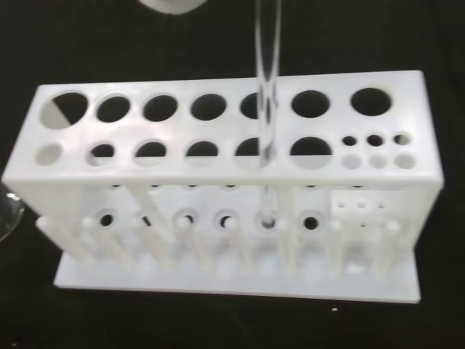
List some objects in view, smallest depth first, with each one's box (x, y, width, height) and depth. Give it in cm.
white test tube rack: [3, 71, 440, 231], 24.9 cm
clear glass container: [0, 183, 25, 58], 32.9 cm

